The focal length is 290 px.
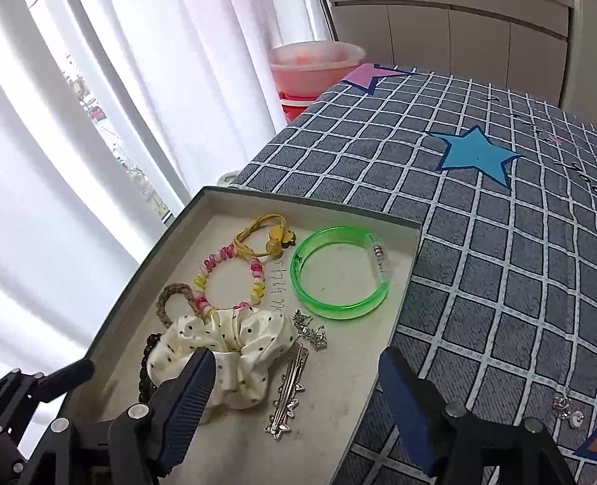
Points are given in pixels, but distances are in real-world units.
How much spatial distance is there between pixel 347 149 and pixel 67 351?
671 millimetres

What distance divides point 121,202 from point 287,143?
16.44 inches

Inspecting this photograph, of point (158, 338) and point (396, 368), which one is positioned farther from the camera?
point (158, 338)

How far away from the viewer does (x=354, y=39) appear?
1227mm

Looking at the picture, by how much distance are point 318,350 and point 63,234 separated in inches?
21.40

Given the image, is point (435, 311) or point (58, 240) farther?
point (58, 240)

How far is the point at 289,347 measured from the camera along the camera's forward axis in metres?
0.173

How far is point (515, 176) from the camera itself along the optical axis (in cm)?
25.8

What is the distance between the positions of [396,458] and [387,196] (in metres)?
0.223

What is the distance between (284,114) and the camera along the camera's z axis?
1.071 m

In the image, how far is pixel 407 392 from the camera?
0.259 feet

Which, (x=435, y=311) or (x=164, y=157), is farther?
(x=164, y=157)

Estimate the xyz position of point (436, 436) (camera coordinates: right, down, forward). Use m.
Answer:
(0.038, 0.051, 0.060)

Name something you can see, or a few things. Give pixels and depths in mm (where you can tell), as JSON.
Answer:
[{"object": "cream polka-dot scrunchie", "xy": [227, 352]}, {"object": "shallow beige tray", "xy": [351, 420]}, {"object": "pink-yellow bead bracelet", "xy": [230, 277]}, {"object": "grey checked cloth", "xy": [517, 257], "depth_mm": 199}, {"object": "green bangle", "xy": [339, 279]}, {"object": "silver star clip", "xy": [286, 404], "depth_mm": 166}]

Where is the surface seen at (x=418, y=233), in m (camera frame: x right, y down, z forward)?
(0.087, -0.008, 0.202)

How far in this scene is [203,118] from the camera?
2.569ft

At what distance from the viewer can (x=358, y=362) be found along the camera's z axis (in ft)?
0.585

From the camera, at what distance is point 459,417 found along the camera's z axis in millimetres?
64
